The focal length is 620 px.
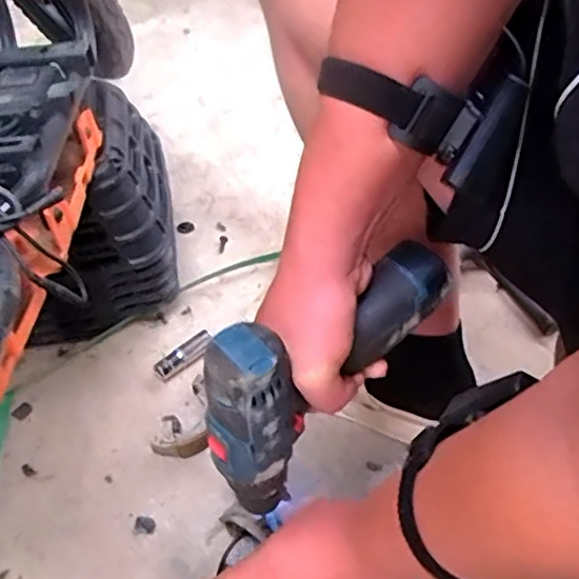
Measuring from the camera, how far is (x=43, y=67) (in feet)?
2.05

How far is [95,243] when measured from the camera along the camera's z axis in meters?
0.69

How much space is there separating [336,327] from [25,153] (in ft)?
1.04

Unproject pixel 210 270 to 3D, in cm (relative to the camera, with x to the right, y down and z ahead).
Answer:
(-11.2, -2.8, 87.7)

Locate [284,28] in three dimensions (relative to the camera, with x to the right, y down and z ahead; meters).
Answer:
(-0.004, -0.196, 0.466)

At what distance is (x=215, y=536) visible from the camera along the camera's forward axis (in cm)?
58.7

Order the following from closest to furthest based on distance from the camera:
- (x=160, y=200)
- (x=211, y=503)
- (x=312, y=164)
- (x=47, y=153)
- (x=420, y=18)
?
(x=420, y=18) < (x=312, y=164) < (x=47, y=153) < (x=211, y=503) < (x=160, y=200)

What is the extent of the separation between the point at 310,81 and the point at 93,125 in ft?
0.93

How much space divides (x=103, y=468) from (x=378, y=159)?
449mm

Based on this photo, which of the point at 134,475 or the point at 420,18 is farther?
the point at 134,475

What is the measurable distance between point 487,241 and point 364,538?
220mm

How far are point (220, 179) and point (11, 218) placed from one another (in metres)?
0.61

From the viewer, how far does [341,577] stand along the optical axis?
42.3 centimetres

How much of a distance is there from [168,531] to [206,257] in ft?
1.36

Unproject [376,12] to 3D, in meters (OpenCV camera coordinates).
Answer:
(0.044, -0.141, 0.315)

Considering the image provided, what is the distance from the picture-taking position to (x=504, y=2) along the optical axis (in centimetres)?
31.2

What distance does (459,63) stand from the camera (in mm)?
324

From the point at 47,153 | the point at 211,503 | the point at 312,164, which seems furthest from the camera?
the point at 211,503

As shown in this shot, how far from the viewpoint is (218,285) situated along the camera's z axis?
84.3cm

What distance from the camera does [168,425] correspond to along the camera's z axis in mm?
669

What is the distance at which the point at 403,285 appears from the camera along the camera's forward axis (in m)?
0.42

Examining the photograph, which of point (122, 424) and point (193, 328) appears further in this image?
point (193, 328)

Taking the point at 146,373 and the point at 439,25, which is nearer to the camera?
the point at 439,25
